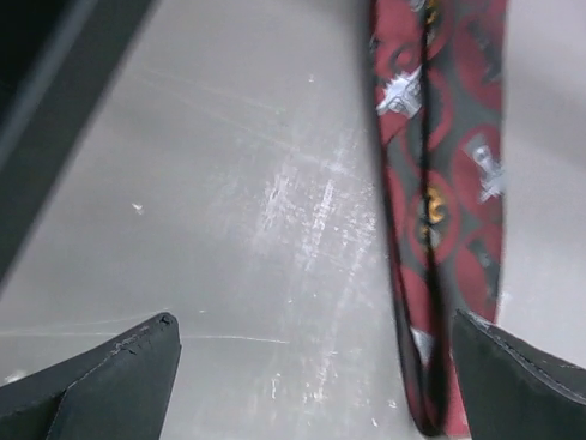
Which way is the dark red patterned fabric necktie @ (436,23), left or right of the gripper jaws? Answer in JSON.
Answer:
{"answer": "right"}
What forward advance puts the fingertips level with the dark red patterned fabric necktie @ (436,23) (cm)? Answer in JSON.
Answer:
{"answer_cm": 24.9}
